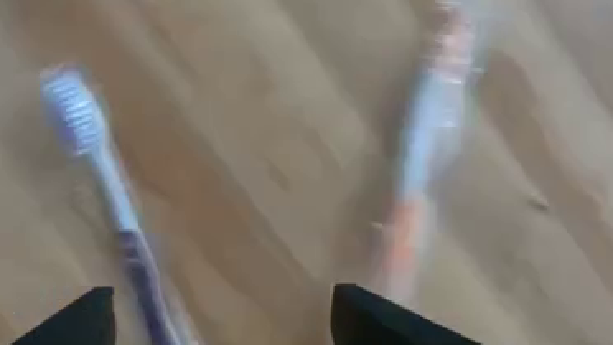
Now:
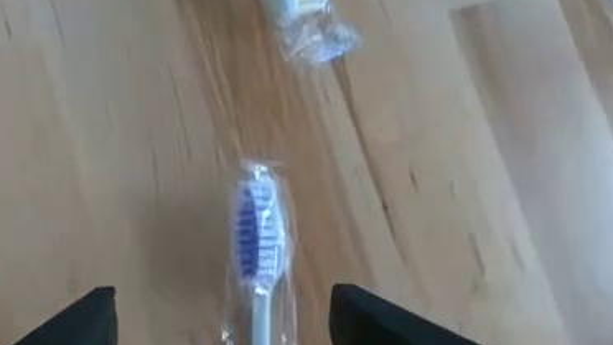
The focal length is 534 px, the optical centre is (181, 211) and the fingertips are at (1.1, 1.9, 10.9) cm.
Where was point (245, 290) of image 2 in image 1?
[81, 158]
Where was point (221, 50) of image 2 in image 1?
out of view
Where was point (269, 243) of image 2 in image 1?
[83, 120]
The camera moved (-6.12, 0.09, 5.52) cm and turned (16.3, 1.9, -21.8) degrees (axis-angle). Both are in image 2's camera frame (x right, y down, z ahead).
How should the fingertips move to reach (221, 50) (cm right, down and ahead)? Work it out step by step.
In image 1: out of view, so can't triangulate
Estimated depth ~ 16.2 cm
Right of the camera = (x - centre x) * depth / focal length = (221 - 181) * 16.2 / 534 = 1.2 cm
Down from the camera = (y - centre y) * depth / focal length = (50 - 211) * 16.2 / 534 = -4.9 cm
From the fingertips = (right, down, depth) - fingertips = (1.2, -4.9, 16.2) - (1.1, 1.9, 10.9) = (0.1, -6.8, 5.3) cm
Between the fingers? no
